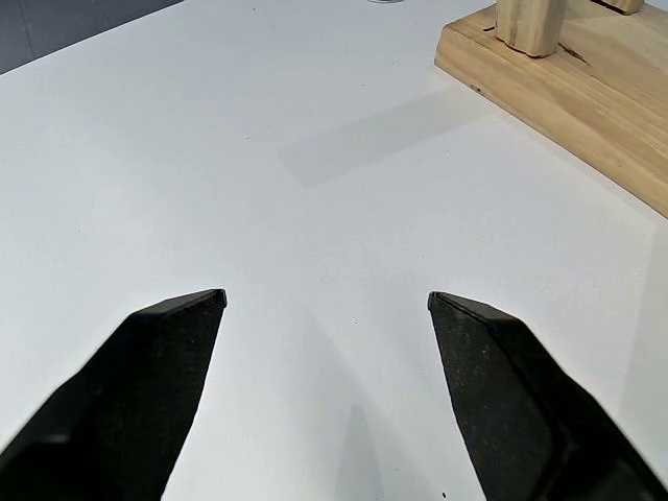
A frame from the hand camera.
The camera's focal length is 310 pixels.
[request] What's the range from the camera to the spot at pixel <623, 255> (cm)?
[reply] 16.1 centimeters
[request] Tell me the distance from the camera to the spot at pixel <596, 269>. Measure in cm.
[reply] 15.8 centimeters
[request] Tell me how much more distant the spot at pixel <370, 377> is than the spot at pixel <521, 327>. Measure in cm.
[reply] 7.5 centimeters
